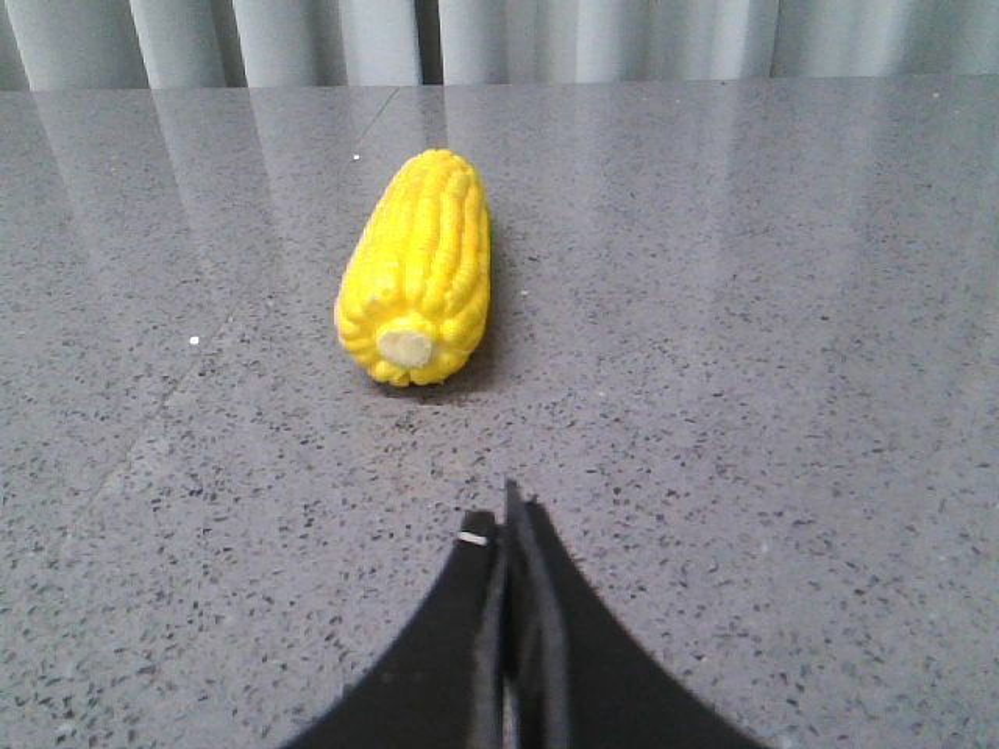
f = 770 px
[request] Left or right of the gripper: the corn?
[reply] left
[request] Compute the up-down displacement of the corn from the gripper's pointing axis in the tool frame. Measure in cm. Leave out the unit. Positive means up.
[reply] 1.1
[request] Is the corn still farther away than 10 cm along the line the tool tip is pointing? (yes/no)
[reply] Yes
